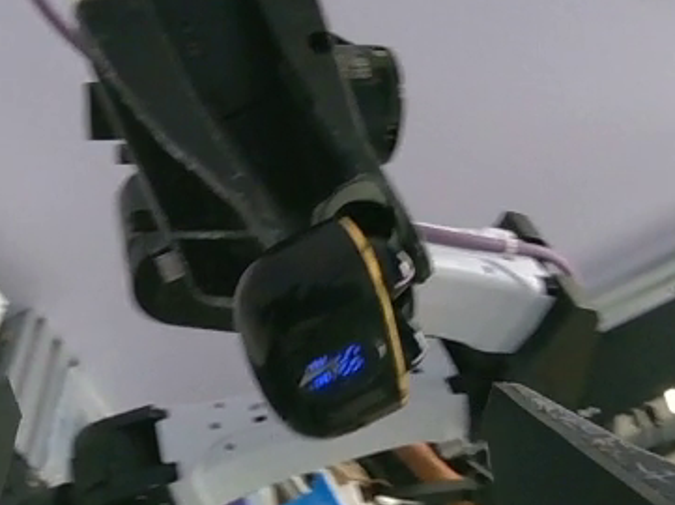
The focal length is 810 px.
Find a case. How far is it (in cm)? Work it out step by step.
Position in the image: (324, 337)
Opposite edges: (286, 241), (360, 427)
Apparent span = √((360 - 286)² + (427 - 241)²) = 200 px
Real span ≈ 4.5 cm
Distance from the camera = focal length · real span / apparent span = 810 · 4.5 / 200 = 18.2 cm
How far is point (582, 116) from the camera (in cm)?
78.1
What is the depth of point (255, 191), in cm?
21.8
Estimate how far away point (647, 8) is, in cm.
73.8
